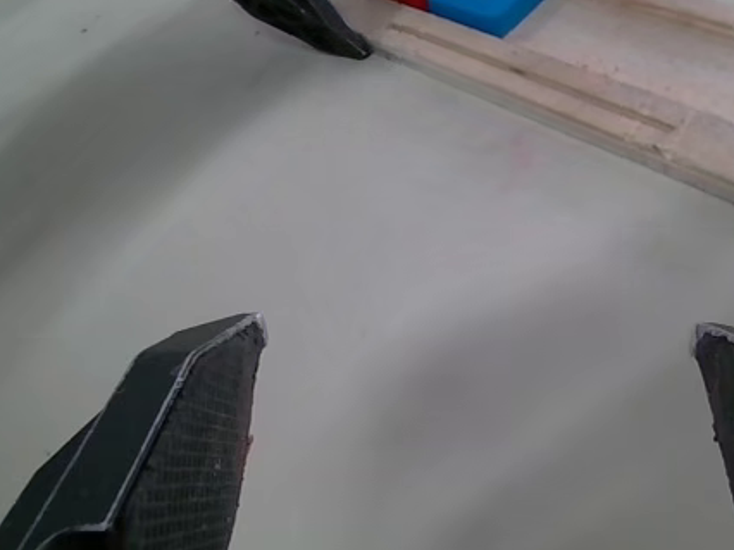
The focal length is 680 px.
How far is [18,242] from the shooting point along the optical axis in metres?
0.24

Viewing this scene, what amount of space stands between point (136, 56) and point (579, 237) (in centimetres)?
20.1

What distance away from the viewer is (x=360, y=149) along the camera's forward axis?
0.686 ft

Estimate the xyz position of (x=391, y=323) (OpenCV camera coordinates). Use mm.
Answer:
(6, 12, 168)

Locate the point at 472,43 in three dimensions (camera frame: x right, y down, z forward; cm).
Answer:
(3.3, -7.2, 21.5)

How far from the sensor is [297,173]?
0.695 feet

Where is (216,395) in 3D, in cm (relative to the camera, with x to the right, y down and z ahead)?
(-1.8, 1.4, 8.1)

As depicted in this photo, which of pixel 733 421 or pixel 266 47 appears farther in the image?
pixel 266 47

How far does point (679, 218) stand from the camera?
158 mm

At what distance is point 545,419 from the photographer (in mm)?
141

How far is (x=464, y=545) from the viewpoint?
0.13 metres

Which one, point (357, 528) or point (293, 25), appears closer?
point (357, 528)

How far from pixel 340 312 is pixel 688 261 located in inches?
3.31

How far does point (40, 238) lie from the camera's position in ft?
0.77

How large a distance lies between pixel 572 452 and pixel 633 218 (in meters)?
0.06

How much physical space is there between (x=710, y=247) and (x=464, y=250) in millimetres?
58

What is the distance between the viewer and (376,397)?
0.16m

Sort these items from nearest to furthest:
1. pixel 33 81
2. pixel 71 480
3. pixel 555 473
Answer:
pixel 71 480, pixel 555 473, pixel 33 81

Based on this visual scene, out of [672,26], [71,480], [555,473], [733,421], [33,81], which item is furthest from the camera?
[33,81]

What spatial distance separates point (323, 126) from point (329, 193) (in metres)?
0.03

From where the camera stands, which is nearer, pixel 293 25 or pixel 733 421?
pixel 733 421

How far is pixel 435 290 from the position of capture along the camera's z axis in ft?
0.56

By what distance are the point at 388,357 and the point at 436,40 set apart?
0.377 feet
